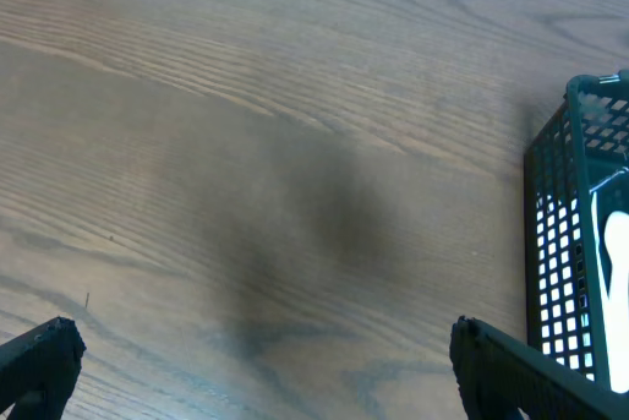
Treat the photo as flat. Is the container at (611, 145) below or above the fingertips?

Above

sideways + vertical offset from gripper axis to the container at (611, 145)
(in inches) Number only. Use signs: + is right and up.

[12.8, -1.7]

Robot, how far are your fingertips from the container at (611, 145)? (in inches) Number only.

17.0

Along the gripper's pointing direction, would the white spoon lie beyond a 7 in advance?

Yes

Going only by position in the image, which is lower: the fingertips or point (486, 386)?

Point (486, 386)

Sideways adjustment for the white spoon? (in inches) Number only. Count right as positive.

12.6

